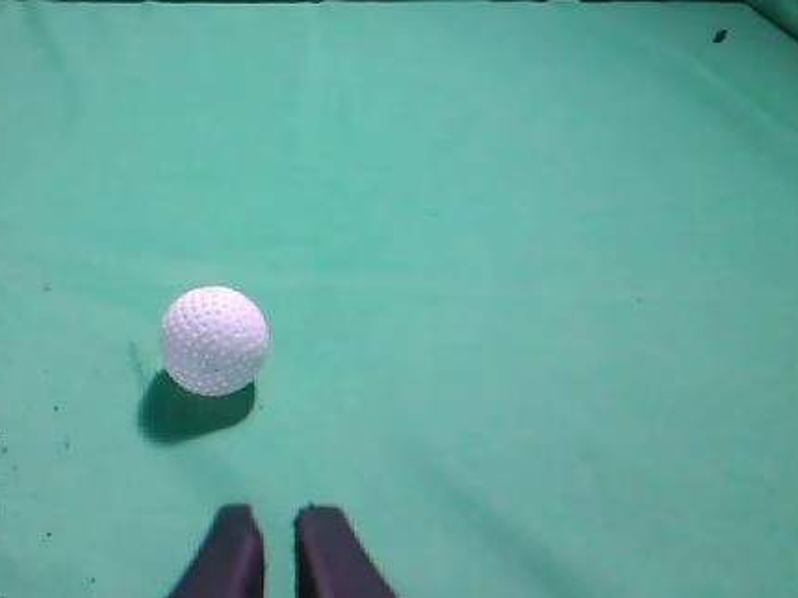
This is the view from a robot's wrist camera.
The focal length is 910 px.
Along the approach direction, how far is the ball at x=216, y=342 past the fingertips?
186 millimetres
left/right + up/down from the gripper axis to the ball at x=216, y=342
Left: 16 millimetres / down: 71 millimetres
